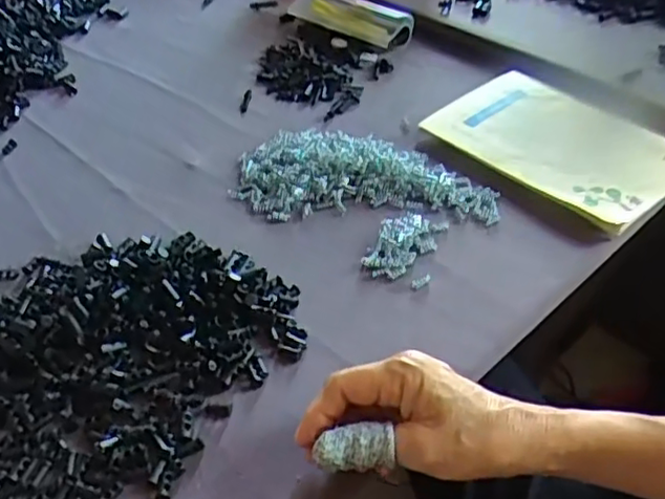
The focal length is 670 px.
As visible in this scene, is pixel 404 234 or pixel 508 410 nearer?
pixel 508 410

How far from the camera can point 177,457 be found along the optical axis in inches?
15.38

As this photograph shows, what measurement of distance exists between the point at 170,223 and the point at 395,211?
0.188 m

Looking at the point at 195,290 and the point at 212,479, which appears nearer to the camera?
the point at 212,479

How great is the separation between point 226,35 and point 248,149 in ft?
0.804

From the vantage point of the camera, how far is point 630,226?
20.07 inches

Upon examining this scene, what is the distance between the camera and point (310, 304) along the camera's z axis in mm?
471

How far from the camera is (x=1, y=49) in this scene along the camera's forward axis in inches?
29.39

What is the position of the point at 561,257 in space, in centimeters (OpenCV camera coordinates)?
(17.3, 0.6, 50.5)

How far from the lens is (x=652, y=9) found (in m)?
0.760

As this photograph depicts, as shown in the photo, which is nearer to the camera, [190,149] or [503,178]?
[503,178]

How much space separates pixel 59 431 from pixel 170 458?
0.076 m

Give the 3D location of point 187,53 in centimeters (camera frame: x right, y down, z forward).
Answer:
(-17.2, -23.1, 79.0)

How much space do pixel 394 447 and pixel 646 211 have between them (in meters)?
0.315

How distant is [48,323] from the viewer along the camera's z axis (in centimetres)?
45.3

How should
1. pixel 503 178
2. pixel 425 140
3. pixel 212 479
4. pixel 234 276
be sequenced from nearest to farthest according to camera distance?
pixel 212 479, pixel 234 276, pixel 503 178, pixel 425 140

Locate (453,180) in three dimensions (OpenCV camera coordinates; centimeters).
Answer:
(10.2, -5.8, 56.2)

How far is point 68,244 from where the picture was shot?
54.2 cm

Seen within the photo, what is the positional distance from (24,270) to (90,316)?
104 millimetres

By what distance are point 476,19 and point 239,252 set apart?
43.0 centimetres

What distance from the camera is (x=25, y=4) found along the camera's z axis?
0.870m

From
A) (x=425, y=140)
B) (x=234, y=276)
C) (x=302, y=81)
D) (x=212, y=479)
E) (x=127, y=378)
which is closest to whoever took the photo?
(x=212, y=479)

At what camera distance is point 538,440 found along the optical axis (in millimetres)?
340
